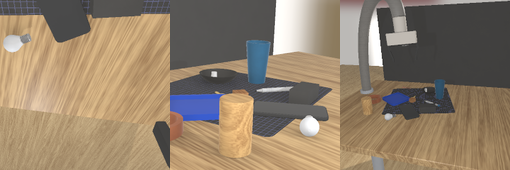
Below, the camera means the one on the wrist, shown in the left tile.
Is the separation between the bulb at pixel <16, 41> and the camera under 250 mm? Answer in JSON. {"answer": false}
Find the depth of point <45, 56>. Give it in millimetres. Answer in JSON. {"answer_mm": 408}
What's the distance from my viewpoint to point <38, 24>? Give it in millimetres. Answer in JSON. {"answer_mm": 352}
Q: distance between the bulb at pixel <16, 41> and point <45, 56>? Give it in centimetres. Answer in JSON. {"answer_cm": 8.1}
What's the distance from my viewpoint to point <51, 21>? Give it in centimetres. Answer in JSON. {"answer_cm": 34.4}
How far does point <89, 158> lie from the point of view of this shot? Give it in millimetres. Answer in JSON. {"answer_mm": 2789}
